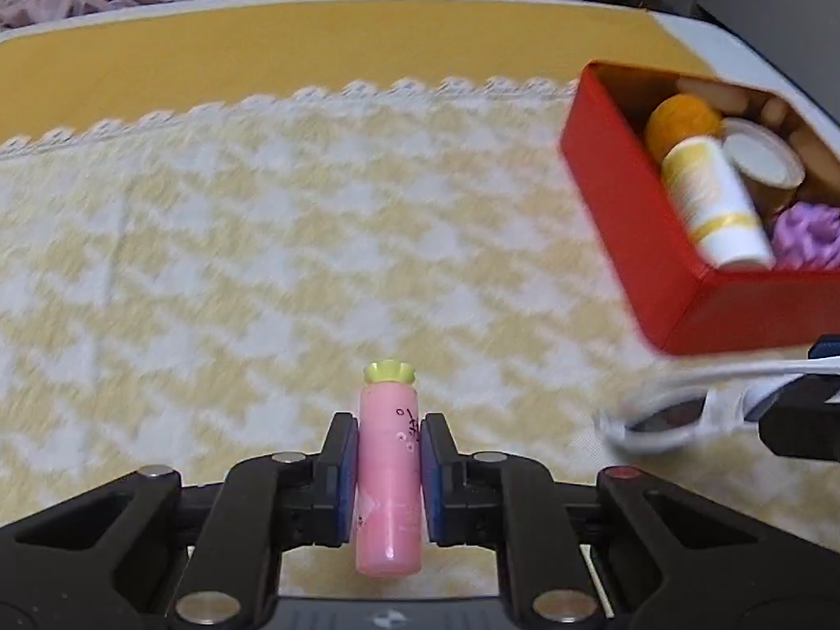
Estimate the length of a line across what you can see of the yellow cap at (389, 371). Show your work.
Physical size ≈ 1.4 cm
Edges: (365, 371), (414, 372)
Size in pixels = sqrt((414 - 365)^2 + (372 - 371)^2) = 49 px
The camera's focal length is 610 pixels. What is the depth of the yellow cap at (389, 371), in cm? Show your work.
Distance = focal length * physical size / size in pixels = 610 * 1.4 / 49 = 17.4 cm
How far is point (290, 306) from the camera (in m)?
0.289
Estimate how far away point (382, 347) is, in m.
0.278
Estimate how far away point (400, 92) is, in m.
0.415
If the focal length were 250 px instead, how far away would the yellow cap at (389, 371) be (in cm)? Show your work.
Distance = focal length * physical size / size in pixels = 250 * 1.4 / 49 = 7.1 cm
